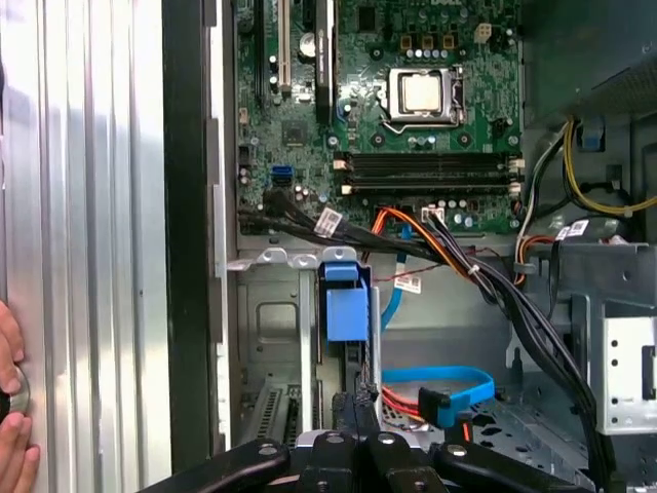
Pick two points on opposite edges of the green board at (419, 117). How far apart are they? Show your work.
Real size ≈ 24.2 cm
Edge pixels: (238, 117), (519, 117)
Size in the image = 519 - 238 = 281 px
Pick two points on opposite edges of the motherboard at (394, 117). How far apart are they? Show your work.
Real size ≈ 24.3 cm
Edge pixels: (237, 117), (519, 117)
Size in the image = 519 - 237 = 282 px
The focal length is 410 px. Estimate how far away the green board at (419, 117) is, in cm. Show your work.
Distance from the camera = focal length * real size / size in the image = 410 * 24.2 / 281 = 35.3 cm
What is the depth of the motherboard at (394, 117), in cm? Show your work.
Distance from the camera = focal length * real size / size in the image = 410 * 24.3 / 282 = 35.3 cm
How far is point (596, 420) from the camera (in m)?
0.212
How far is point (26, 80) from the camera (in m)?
0.355
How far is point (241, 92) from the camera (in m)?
0.343
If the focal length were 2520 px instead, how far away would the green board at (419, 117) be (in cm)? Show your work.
Distance from the camera = focal length * real size / size in the image = 2520 * 24.2 / 281 = 217.0 cm
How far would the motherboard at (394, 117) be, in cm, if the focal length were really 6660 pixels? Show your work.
Distance from the camera = focal length * real size / size in the image = 6660 * 24.3 / 282 = 573.9 cm
